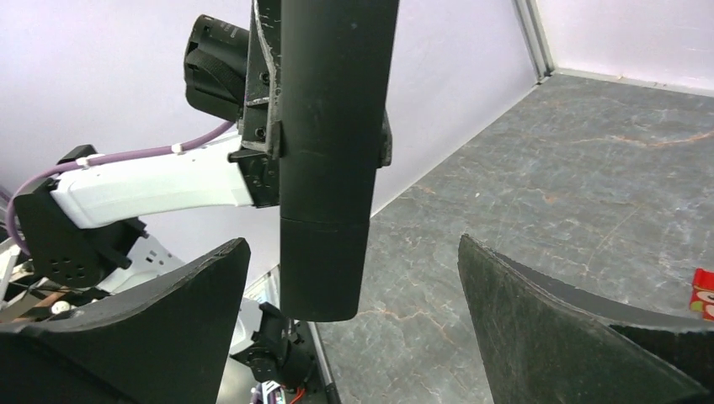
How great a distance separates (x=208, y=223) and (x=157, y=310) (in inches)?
28.89

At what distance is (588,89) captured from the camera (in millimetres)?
688

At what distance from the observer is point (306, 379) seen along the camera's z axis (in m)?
0.568

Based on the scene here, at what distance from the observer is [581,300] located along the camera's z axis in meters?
0.082

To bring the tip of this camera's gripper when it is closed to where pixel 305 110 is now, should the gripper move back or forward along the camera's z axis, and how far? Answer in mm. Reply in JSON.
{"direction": "back", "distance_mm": 18}

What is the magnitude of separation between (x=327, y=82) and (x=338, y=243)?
0.067m

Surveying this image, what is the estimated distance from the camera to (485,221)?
607 millimetres

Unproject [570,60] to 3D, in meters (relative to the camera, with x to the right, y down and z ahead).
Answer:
(0.455, -0.301, 0.763)

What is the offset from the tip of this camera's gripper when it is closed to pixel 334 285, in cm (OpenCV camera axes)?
(-0.8, 2.1, 1.7)

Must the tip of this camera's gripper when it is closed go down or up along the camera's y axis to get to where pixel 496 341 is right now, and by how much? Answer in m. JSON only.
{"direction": "down", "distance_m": 0.025}

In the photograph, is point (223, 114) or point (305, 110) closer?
point (305, 110)

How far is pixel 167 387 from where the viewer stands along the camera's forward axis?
86mm

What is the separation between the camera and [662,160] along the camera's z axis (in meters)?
0.506

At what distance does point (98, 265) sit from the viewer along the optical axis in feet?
1.223

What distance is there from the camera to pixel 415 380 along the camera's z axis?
48.5 centimetres

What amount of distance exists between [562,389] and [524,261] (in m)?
0.486

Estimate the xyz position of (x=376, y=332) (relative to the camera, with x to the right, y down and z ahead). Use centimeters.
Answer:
(3.4, 20.6, 57.4)

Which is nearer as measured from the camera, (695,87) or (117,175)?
(117,175)

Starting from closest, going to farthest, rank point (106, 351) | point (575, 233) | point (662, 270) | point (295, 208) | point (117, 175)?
point (106, 351) < point (295, 208) < point (117, 175) < point (662, 270) < point (575, 233)

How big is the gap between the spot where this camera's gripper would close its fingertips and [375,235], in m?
0.596

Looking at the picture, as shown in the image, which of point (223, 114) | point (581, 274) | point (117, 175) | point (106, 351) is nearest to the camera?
point (106, 351)

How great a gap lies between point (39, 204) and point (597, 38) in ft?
2.873

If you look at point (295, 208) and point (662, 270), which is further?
point (662, 270)

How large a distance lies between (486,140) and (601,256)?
1.173ft

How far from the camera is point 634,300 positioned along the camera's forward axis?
408mm

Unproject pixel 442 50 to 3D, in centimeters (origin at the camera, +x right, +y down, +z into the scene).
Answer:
(18.3, -31.9, 75.8)

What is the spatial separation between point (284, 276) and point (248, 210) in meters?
0.648
